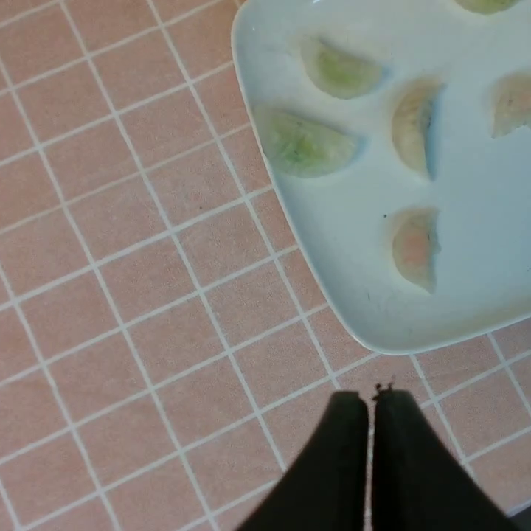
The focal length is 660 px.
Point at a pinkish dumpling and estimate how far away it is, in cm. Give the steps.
Location: (416, 248)
Endpoints: (416, 210), (416, 285)
Apparent span = 285 - 210 = 75 px
True span ≈ 4.5 cm
Depth = focal length · true span / apparent span = 660 · 4.5 / 75 = 39.6 cm
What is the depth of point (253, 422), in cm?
38.2
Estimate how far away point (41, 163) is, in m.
0.391
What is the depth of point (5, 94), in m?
0.394
